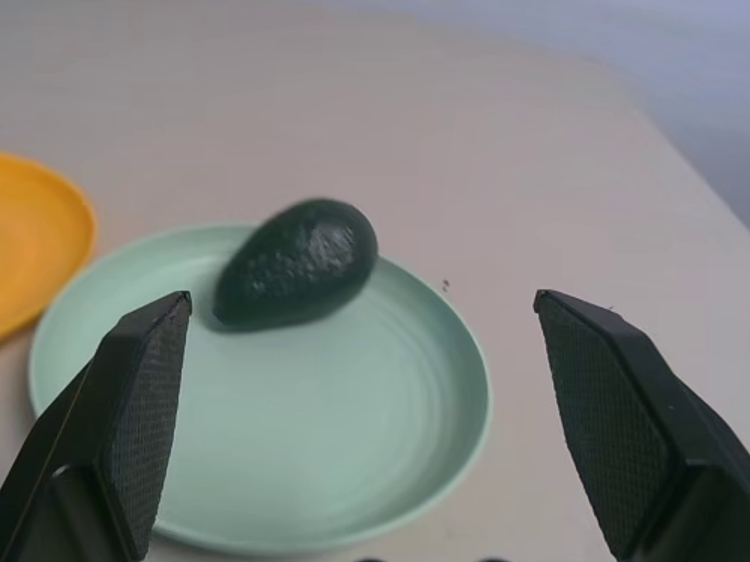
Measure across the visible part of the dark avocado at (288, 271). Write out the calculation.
Real span ≈ 8.2 cm
Opposite edges: (213, 313), (371, 226)
Span in pixels = sqrt((371 - 213)^2 + (313 - 226)^2) = 180 px
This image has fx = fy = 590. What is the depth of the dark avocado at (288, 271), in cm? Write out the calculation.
Depth = focal length * real span / span in pixels = 590 * 8.2 / 180 = 26.9 cm
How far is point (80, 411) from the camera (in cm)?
8.8
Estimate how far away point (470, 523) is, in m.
0.217
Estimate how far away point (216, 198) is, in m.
0.372
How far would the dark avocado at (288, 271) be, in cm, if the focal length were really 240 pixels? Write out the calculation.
Depth = focal length * real span / span in pixels = 240 * 8.2 / 180 = 10.9 cm
